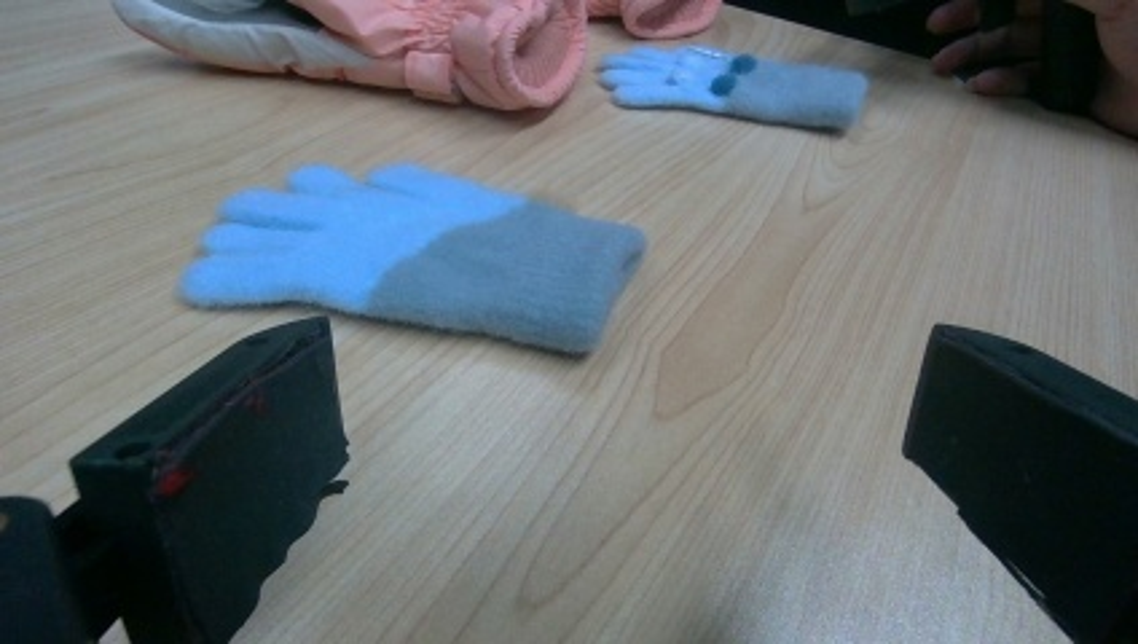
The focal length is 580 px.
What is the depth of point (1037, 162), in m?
0.284
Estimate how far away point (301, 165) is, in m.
0.227
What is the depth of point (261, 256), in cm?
17.6
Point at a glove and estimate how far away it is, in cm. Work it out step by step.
Position in the image: (701, 79)
Opposite edges: (601, 69), (862, 99)
Span in the image = √((862 − 601)² + (99 − 69)²) = 263 px
Physical span ≈ 13.2 cm
Depth = focal length × physical span ÷ span in the image = 580 × 13.2 ÷ 263 = 29.1 cm
